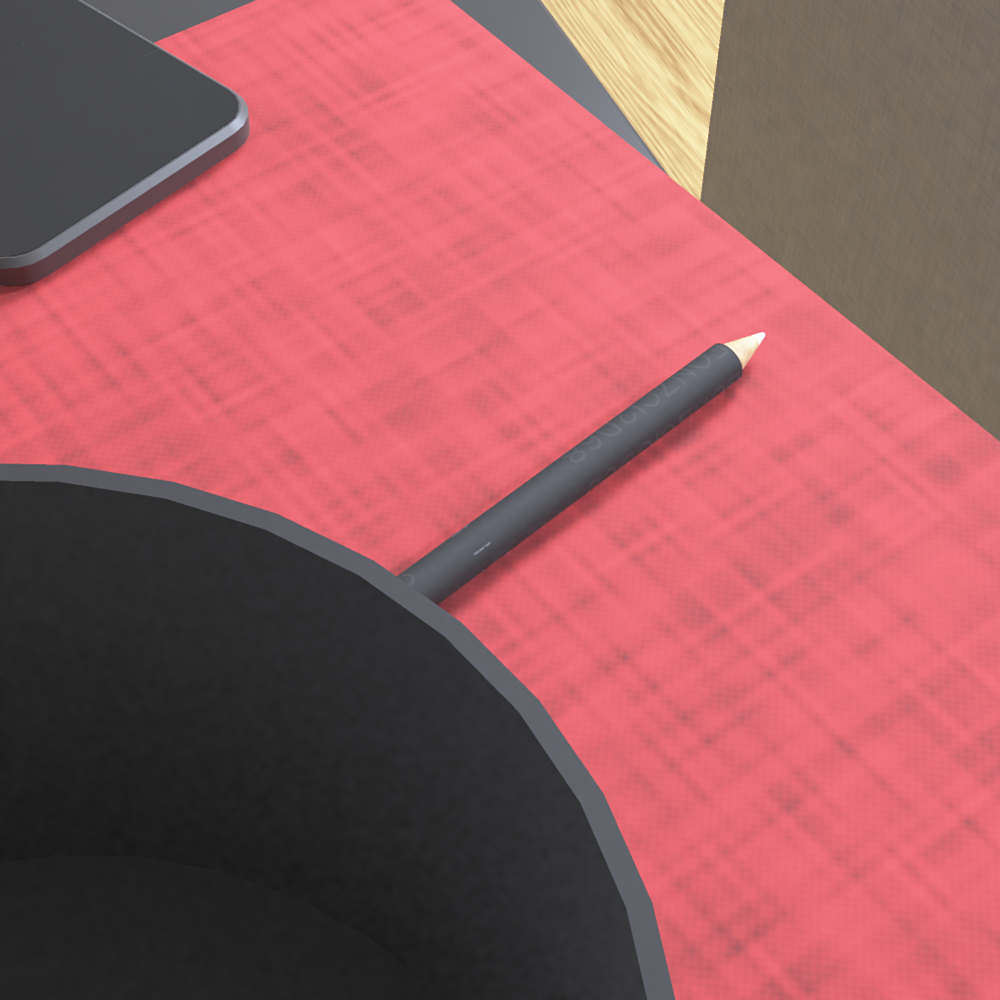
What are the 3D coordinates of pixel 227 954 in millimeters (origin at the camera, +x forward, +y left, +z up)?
(311, 43, -72)

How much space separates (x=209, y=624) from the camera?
0.270 meters

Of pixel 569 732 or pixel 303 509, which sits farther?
pixel 303 509

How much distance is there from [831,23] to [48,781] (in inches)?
33.51

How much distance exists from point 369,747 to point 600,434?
0.123m

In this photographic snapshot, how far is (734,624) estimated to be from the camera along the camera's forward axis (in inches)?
14.18

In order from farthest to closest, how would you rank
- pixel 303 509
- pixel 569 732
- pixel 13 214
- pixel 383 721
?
1. pixel 13 214
2. pixel 303 509
3. pixel 569 732
4. pixel 383 721

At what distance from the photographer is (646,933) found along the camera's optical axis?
213mm

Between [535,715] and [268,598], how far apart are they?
0.047 m

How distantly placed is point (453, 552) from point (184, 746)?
3.14 inches

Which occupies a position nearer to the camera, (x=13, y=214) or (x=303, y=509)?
(x=303, y=509)

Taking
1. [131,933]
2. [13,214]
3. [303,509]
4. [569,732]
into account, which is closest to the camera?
[131,933]

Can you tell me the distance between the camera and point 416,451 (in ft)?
1.269

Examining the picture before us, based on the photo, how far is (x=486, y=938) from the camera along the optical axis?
0.910 ft

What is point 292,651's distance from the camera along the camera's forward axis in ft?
0.874

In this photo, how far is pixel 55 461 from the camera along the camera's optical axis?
1.258 feet

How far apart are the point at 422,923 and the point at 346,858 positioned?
0.015 m

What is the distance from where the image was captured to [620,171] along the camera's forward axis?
443 mm

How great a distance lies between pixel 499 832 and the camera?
0.836 feet

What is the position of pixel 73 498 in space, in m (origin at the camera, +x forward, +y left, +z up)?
(0.256, 0.056, 0.000)

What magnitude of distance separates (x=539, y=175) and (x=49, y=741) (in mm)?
197

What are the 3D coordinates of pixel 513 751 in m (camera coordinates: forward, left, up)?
(0.239, -0.002, -0.031)

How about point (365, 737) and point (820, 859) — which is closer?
point (365, 737)
